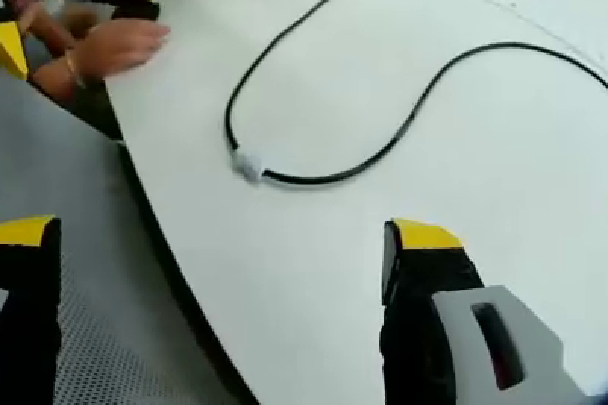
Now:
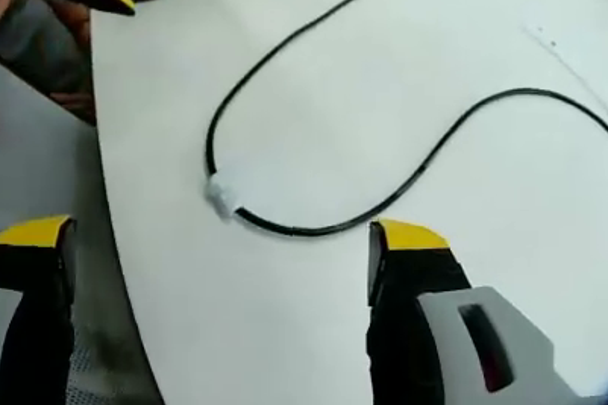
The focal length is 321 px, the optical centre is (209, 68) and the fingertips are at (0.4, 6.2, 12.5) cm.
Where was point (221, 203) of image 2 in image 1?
[249, 171]
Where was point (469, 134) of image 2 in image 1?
[449, 84]
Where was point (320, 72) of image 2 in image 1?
[310, 59]
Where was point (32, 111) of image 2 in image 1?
[58, 121]
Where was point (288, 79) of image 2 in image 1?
[285, 67]
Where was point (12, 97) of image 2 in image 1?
[38, 109]
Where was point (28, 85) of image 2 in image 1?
[48, 100]
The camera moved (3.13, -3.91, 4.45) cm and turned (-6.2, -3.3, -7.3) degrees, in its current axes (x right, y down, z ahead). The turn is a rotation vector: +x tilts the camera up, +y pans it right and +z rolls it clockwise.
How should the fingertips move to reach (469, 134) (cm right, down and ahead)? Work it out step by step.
Same point in image 1: (449, 84)
Lens distortion: too large to triangulate
Depth by eye ≈ 22.4 cm
Right of the camera ≈ 24.4 cm
Down from the camera ≈ 6.2 cm
From the fingertips = (right, down, depth) - fingertips = (24.4, 6.2, 22.4) - (0.4, 6.2, 12.5) = (24.0, 0.0, 9.9) cm
Between the fingers? no
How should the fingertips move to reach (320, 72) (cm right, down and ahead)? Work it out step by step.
Same point in image 1: (310, 59)
Lens distortion: small
With the camera's turn undone = (310, 59) rotated by (6.2, 3.3, 7.3) degrees = (334, 38)
Parallax in y = 38 - 72 = -34 px
Pixels from centre = 38 - 68 = -30 px
Depth = (focal length · move down - pixels from centre · move ahead) / parallax = (321 · (-3.91) - (-30) · 4.45) / (-34) = (-1255.11 - (-133.5)) / (-34) = -1121.61 / (-34) = 33.0 cm
Right of the camera ≈ 11.9 cm
Down from the camera ≈ 0.4 cm
From the fingertips = (right, down, depth) - fingertips = (11.9, 0.4, 33.0) - (0.4, 6.2, 12.5) = (11.5, -5.8, 20.5) cm
Between the fingers? no
